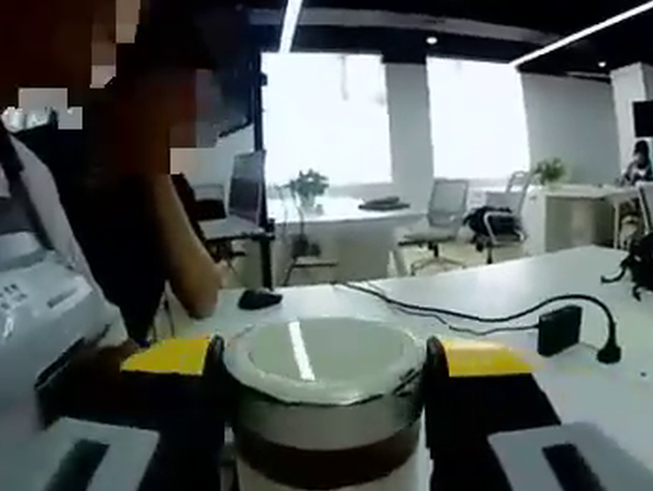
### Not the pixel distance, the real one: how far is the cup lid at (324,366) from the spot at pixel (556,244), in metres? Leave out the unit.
4.035

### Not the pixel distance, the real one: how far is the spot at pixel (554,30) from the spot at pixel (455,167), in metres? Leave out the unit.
2.415

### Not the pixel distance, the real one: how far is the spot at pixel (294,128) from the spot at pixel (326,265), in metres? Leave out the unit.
2.162

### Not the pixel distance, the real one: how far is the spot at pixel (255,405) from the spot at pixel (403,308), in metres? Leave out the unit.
0.719

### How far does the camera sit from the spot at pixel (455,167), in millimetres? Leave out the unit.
5164

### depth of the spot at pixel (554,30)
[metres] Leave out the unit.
4.079

